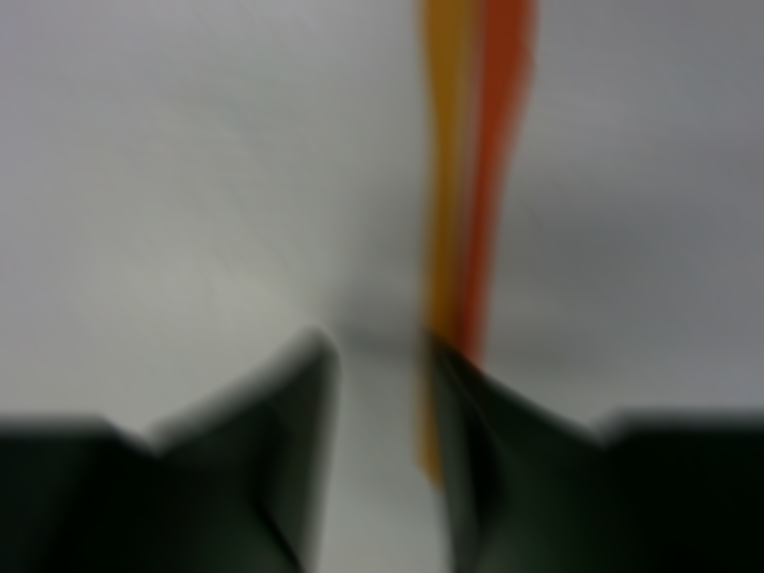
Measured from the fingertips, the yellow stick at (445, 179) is 5.6 cm away.
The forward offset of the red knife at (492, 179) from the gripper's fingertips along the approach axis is 2.9 cm.
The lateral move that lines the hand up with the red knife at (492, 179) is 3.3 cm right.
